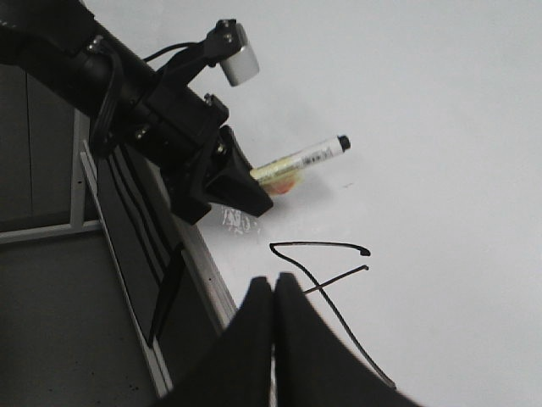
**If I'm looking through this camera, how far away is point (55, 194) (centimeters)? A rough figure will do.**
124 centimeters.

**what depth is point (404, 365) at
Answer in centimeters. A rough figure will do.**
31 centimeters.

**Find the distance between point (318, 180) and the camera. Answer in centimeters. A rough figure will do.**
41 centimeters.

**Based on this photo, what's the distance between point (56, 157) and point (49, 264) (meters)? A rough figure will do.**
0.38 meters.

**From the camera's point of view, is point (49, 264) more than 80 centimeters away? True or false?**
True.

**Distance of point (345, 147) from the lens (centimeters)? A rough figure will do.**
34 centimeters.

